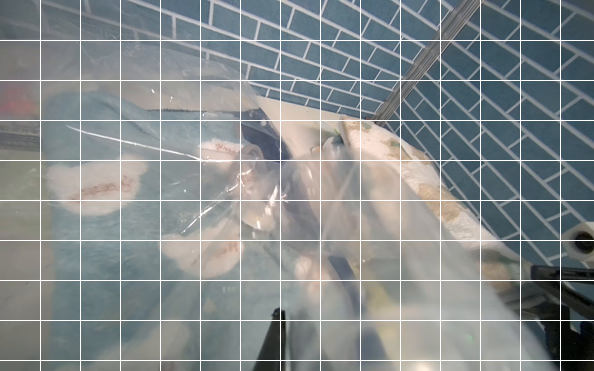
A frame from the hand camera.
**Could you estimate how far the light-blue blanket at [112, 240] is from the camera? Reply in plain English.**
Close to 139 millimeters.

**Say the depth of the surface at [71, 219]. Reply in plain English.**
The camera is 134 millimeters from the surface at [71, 219].

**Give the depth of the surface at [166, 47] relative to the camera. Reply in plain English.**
Around 388 millimeters.

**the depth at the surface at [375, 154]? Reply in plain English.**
The camera is 349 millimeters from the surface at [375, 154].

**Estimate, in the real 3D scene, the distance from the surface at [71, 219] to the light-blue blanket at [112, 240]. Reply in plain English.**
The distance is about 26 millimeters.

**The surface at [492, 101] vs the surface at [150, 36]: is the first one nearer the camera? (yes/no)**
no

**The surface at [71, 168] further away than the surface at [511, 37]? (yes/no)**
no

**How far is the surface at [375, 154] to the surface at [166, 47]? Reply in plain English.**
I'd say 424 millimeters.

